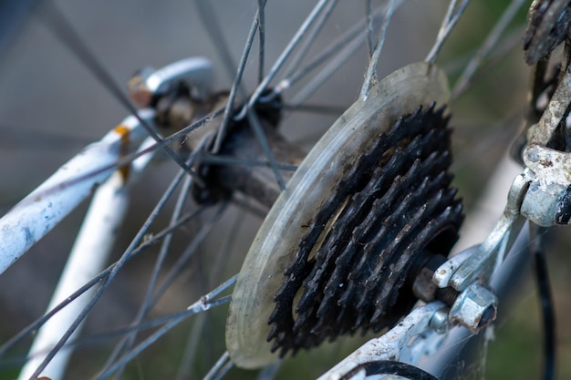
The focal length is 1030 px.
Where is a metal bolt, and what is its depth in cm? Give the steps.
Location: (474, 308)
Opposite edges: (455, 321), (493, 293)
Span in the image = sqrt((493 - 455)**2 + (321 - 293)**2) = 47 px
True span ~ 1.7 cm
Depth = focal length * true span / span in the image = 1030 * 1.7 / 47 = 37.3 cm
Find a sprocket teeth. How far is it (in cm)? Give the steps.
Location: (370, 237)
Opposite edges: (285, 354), (449, 117)
Span in the image = sqrt((449 - 285)**2 + (354 - 117)**2) = 288 px
True span ~ 10.4 cm
Depth = focal length * true span / span in the image = 1030 * 10.4 / 288 = 37.2 cm
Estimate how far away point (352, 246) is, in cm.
36.0
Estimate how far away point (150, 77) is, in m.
0.476
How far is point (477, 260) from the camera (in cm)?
37.6
